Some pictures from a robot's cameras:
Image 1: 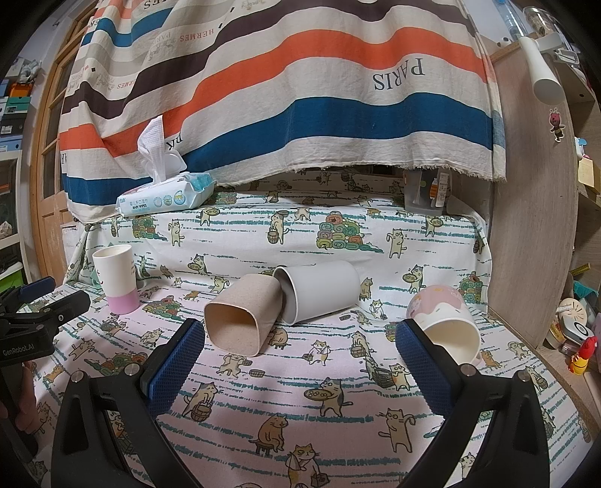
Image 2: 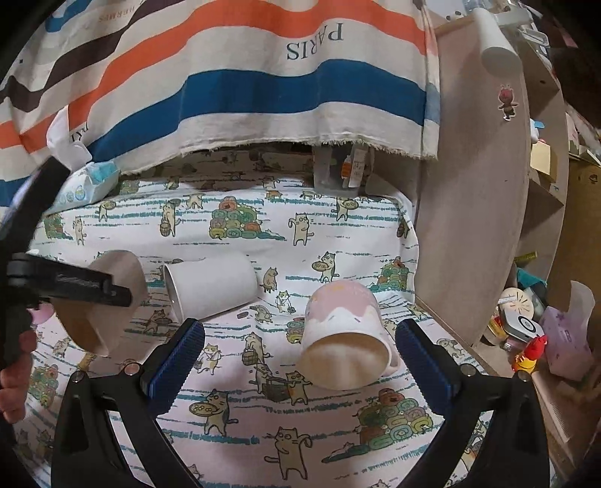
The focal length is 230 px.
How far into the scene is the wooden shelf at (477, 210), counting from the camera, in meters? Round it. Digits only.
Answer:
0.24
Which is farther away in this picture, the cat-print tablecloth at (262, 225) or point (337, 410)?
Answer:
cat-print tablecloth at (262, 225)
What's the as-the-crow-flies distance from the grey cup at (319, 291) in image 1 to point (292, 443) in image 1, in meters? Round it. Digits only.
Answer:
0.19
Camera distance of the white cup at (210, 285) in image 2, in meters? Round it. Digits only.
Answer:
0.25
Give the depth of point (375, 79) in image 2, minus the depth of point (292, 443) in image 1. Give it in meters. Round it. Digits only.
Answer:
0.09
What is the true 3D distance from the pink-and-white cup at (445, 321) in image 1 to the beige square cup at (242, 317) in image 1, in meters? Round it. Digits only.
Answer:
0.25
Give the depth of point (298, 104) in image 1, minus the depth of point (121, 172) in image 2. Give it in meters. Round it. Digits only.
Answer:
-0.04
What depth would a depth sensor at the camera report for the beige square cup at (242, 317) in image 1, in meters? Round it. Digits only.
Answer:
0.30
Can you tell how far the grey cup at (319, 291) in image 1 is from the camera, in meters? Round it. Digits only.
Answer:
0.30
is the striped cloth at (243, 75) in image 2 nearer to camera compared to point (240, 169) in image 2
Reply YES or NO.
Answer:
YES
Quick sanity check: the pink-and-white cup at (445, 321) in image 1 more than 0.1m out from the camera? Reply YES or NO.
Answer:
YES
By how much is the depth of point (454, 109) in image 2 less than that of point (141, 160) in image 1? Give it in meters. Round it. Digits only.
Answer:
0.19
